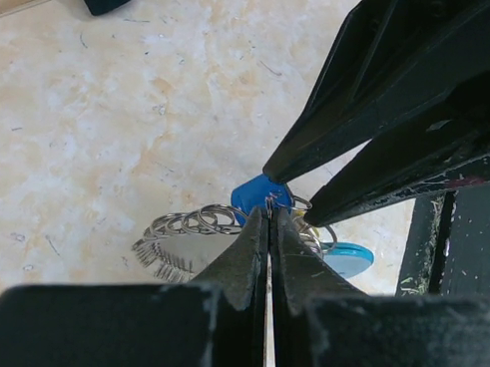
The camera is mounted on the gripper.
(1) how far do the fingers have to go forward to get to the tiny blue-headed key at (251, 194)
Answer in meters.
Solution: 0.014 meters.
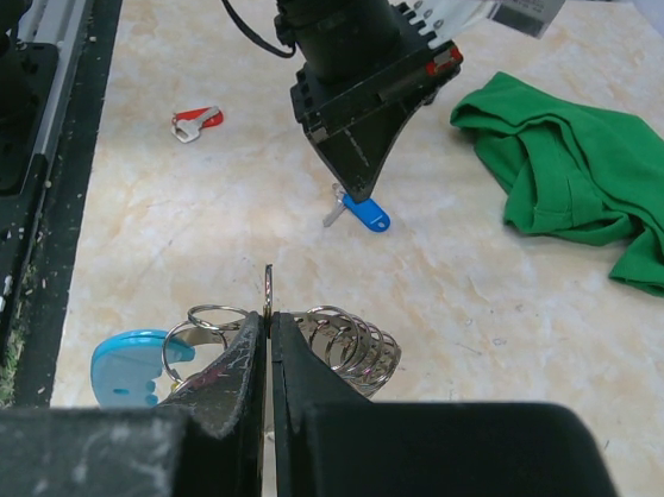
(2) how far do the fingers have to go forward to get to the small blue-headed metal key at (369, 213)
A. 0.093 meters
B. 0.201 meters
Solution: B.
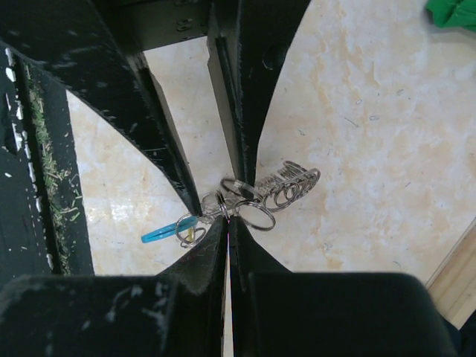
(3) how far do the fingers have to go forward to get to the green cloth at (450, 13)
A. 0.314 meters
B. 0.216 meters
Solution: B.
